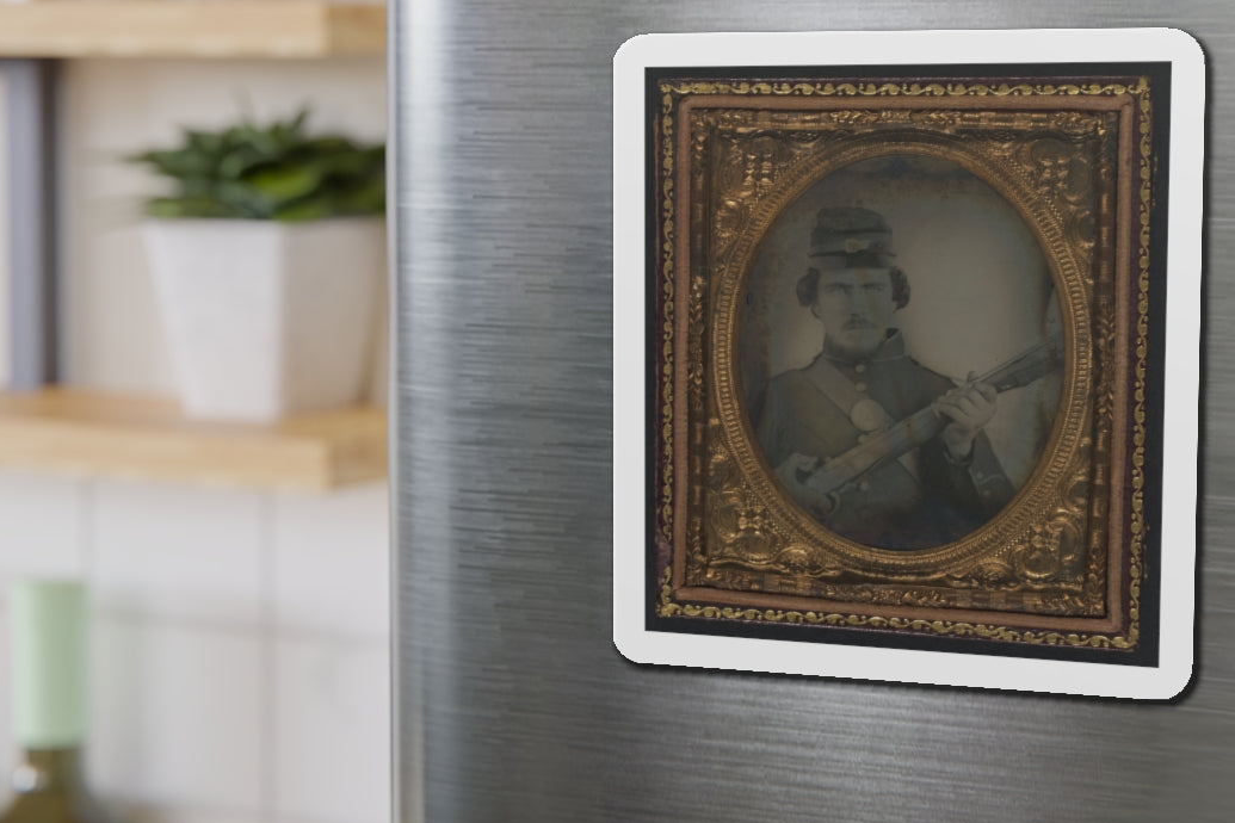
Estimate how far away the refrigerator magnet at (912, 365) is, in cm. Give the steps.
Edges: (908, 31), (908, 682)
Actual size ≈ 19.3 cm
Apparent size = 682 - 31 = 651 px
Focal length ≈ 1700 px
Depth = focal length * actual size / apparent size = 1700 * 19.3 / 651 = 50.4 cm
